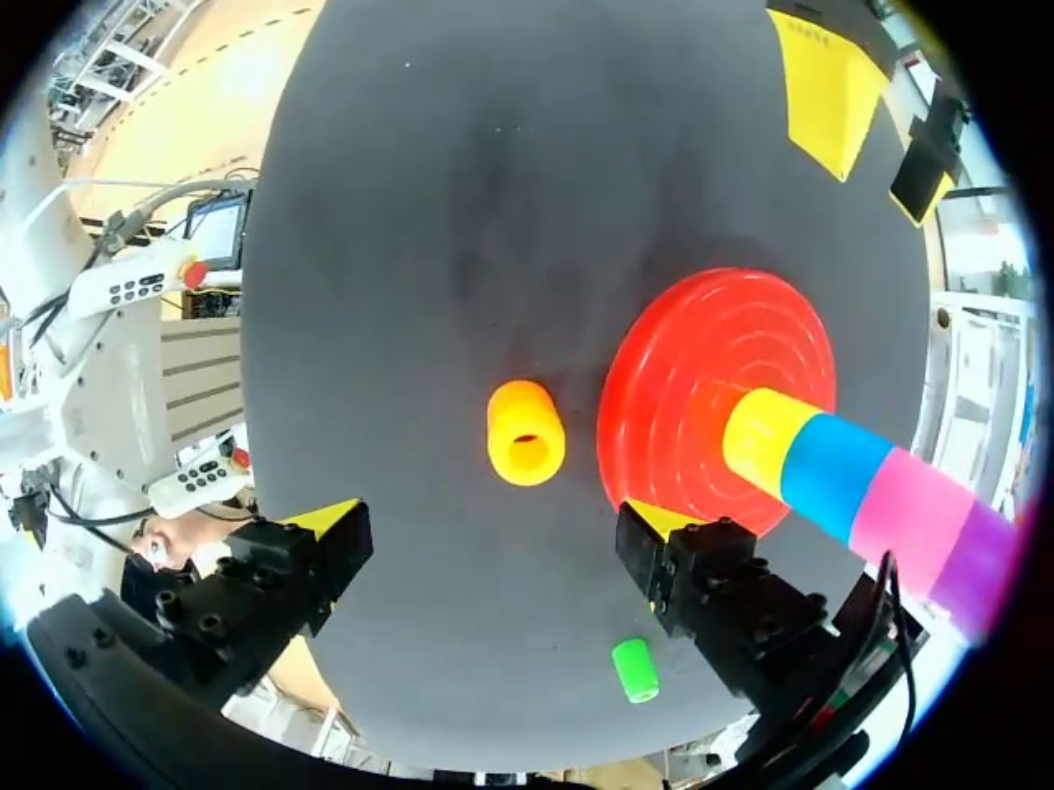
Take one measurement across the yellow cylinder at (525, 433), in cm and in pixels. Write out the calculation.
True size ≈ 2.6 cm
Edges: (488, 433), (564, 433)
Size in the image = 564 - 488 = 76 px
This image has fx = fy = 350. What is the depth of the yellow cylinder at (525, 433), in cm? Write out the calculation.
Depth = focal length × true size / size in the image = 350 × 2.6 / 76 = 12.0 cm
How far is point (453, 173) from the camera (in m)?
0.148
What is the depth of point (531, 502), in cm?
17.9
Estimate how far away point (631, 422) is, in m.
0.148
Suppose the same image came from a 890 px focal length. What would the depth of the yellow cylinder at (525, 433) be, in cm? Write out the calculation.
Depth = focal length × true size / size in the image = 890 × 2.6 / 76 = 30.4 cm
